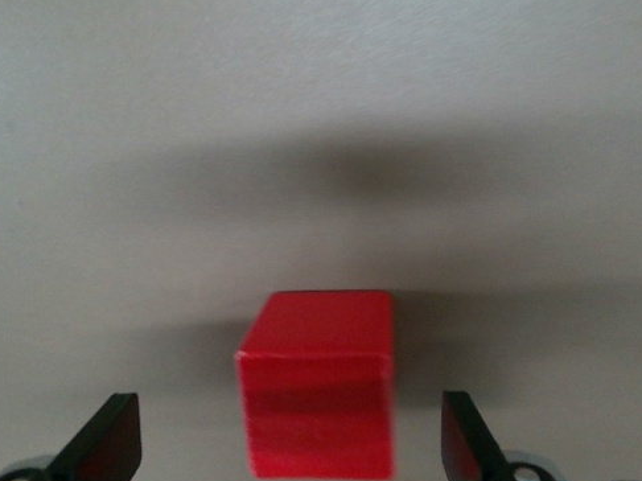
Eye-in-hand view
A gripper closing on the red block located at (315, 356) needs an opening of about 0.049 m.
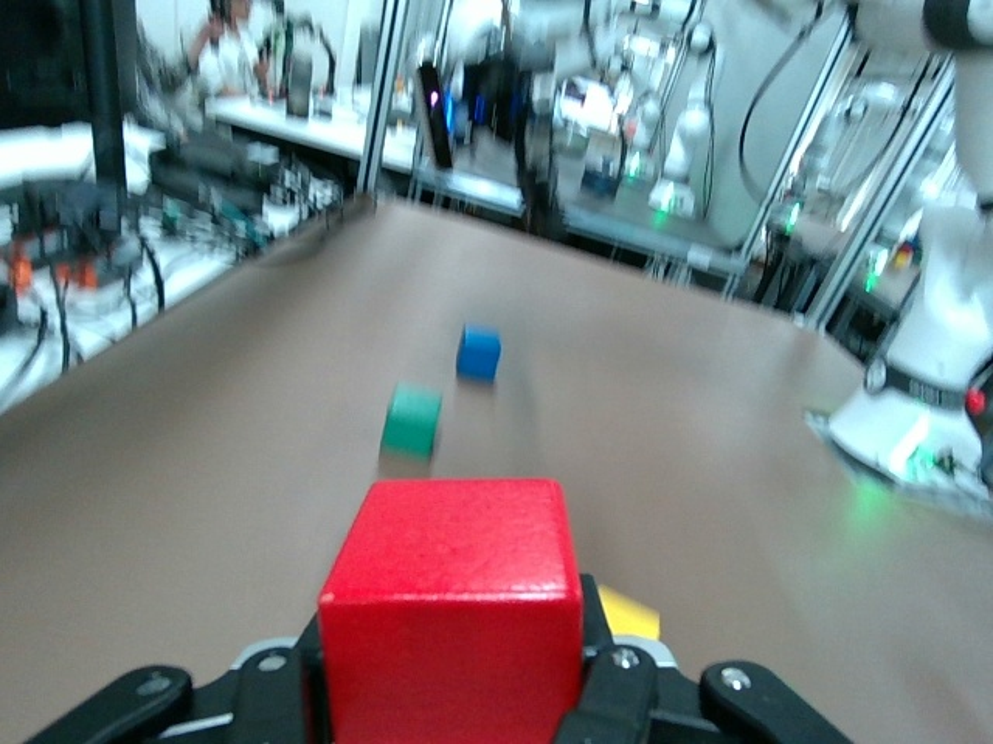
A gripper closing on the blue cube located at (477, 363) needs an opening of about 0.049 m.
